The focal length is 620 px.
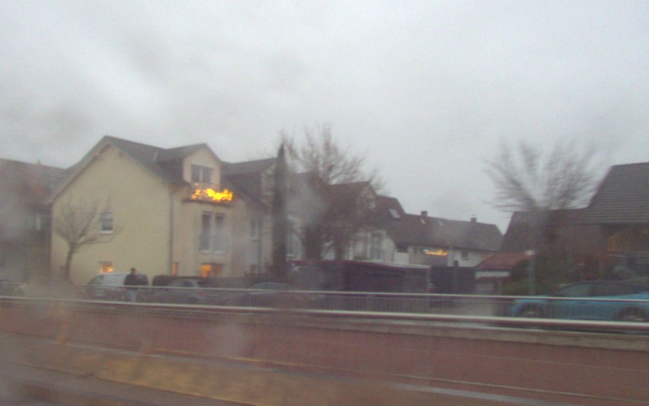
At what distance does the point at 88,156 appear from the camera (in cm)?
3656

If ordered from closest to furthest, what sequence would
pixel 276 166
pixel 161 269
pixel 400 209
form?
pixel 400 209, pixel 161 269, pixel 276 166

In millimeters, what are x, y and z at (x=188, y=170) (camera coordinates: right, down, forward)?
(-7725, -1788, 35099)

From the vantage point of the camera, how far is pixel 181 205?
113ft

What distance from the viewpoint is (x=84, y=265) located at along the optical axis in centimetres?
3648

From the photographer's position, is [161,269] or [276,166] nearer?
[161,269]

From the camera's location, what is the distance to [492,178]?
1638cm

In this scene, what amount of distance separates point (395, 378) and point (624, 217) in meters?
21.4

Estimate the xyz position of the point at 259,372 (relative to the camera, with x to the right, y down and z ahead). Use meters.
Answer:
(-1.83, 4.62, 17.18)

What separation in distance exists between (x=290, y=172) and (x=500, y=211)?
20166 mm

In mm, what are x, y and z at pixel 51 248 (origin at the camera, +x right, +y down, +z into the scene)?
(-17297, 2717, 38121)

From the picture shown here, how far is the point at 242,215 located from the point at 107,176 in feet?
27.2

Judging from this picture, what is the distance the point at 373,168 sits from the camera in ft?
109

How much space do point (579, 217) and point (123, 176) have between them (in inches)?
1052

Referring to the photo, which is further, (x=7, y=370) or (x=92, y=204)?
(x=92, y=204)

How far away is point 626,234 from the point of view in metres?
33.5

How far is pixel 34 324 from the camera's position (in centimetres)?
955

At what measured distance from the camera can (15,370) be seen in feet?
29.5

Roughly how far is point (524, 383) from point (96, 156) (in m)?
29.9

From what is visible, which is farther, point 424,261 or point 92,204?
point 424,261

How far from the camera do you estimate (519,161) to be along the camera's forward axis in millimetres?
14994

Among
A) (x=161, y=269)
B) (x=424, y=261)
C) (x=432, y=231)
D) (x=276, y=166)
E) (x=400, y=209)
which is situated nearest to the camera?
(x=400, y=209)

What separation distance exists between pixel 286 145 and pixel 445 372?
862 inches
